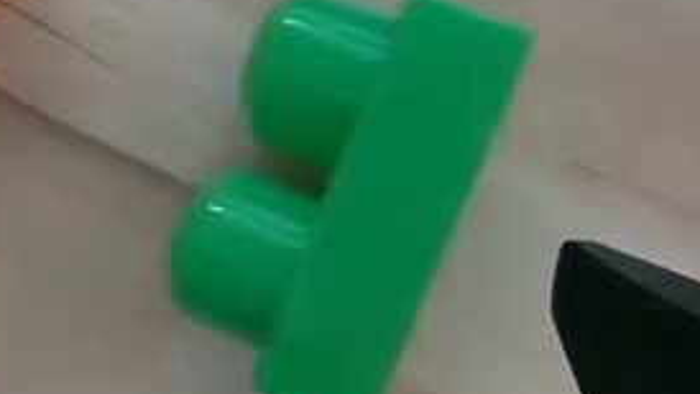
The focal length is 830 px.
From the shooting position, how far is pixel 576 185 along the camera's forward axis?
157mm

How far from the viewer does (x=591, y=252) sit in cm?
10.9

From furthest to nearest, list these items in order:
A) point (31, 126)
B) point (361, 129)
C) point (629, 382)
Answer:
point (31, 126)
point (361, 129)
point (629, 382)

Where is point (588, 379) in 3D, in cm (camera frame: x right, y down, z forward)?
(2.8, 2.2, 10.8)

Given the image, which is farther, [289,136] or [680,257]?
[680,257]

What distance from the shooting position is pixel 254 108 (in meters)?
0.135

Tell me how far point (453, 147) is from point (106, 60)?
0.067m

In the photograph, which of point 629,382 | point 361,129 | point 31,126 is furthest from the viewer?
point 31,126

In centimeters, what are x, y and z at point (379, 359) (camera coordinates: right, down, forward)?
(0.4, 2.4, 12.8)

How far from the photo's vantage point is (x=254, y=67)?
0.435 ft

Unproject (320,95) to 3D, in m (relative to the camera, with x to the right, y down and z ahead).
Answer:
(-0.005, -0.016, 0.131)

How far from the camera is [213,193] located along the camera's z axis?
133mm

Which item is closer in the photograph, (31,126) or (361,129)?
(361,129)

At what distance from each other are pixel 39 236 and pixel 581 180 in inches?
3.91

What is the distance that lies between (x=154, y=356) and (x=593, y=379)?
8.0cm

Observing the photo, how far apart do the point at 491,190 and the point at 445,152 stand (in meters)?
0.032

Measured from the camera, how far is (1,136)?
0.488 ft

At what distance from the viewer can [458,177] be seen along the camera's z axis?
12.7 centimetres

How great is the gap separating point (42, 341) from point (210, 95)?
2.21 inches

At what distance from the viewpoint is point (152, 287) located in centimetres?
15.2

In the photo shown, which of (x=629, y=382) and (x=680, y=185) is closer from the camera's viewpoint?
(x=629, y=382)

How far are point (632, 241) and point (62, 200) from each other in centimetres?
10.3

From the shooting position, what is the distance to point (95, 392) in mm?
153
